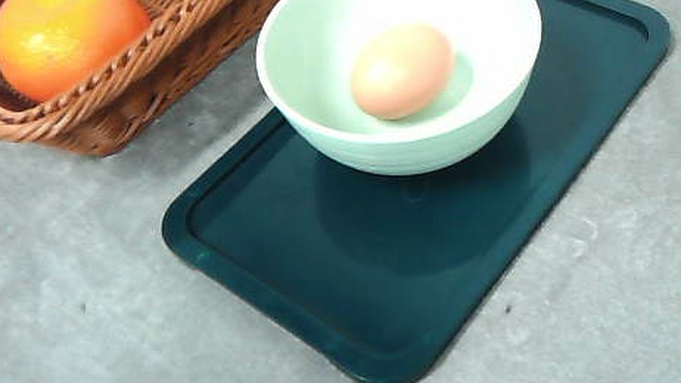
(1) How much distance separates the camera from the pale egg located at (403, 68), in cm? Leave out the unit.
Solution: 33.2
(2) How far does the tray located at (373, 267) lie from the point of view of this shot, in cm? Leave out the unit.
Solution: 31.5
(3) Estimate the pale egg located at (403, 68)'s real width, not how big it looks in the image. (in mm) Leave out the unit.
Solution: 56
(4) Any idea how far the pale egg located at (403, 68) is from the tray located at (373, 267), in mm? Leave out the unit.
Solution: 101
